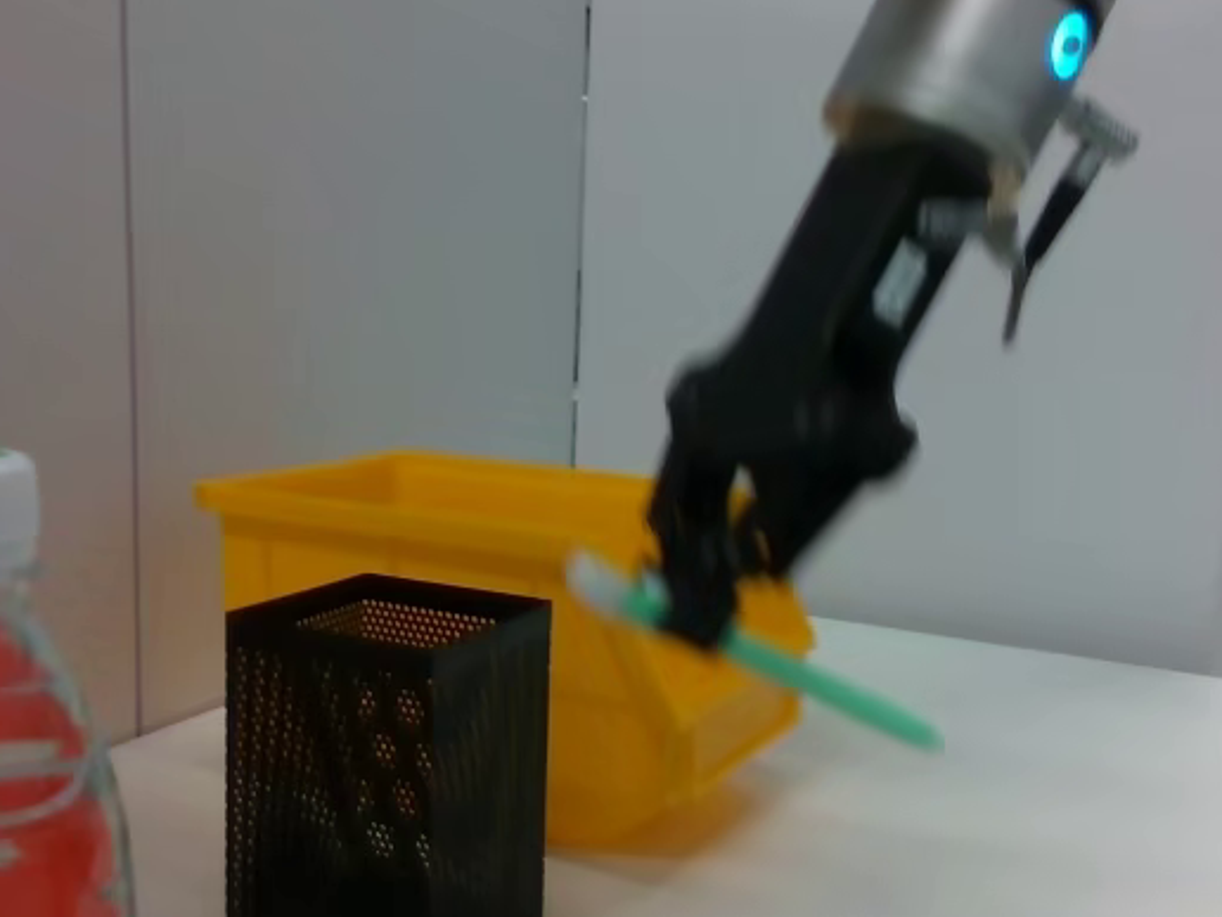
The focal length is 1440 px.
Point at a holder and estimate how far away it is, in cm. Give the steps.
Location: (382, 794)
Edges: (226, 802), (545, 802)
Apparent size = 545 − 226 = 319 px
Real size ≈ 9.6 cm
Depth = focal length × real size ÷ apparent size = 1440 × 9.6 ÷ 319 = 43.3 cm
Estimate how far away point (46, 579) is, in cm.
57.9
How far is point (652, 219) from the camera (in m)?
0.914
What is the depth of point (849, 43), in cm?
84.2
